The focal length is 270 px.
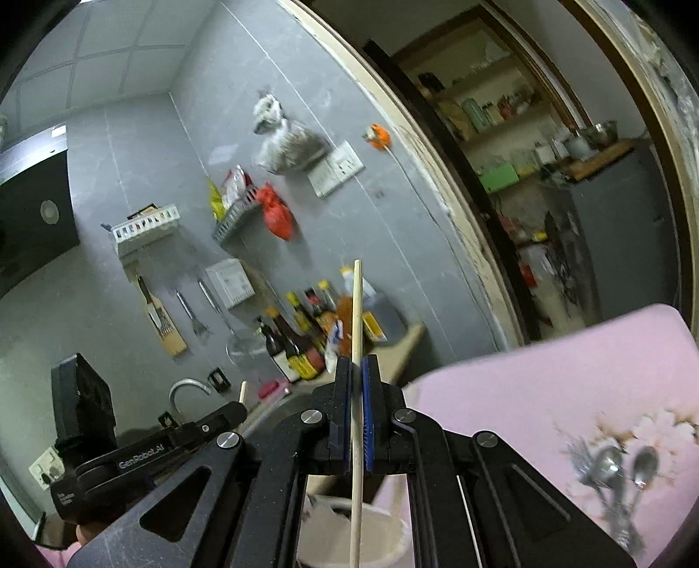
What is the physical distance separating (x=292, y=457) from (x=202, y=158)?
50.12 inches

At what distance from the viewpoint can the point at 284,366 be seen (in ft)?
2.810

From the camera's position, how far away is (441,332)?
0.754 m

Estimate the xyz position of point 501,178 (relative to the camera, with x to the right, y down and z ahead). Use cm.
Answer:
(93.8, -72.5, 137.0)

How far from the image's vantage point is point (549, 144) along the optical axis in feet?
3.779

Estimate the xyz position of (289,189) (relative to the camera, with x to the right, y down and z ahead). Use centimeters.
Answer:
(-19.6, -33.5, 79.5)

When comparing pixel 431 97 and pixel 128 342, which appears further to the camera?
pixel 431 97

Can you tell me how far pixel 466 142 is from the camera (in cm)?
150.8

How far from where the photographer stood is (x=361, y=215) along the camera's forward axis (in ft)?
2.350

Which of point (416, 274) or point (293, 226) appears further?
point (293, 226)

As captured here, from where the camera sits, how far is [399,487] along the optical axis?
0.990 ft

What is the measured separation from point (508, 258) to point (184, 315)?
150.9cm

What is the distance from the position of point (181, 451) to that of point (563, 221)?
54.02 inches

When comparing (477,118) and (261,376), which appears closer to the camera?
(261,376)

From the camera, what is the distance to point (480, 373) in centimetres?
38.5

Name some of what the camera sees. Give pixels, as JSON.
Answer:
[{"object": "holder", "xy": [385, 533]}]

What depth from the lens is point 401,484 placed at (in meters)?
0.305

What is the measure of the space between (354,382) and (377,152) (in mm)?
638
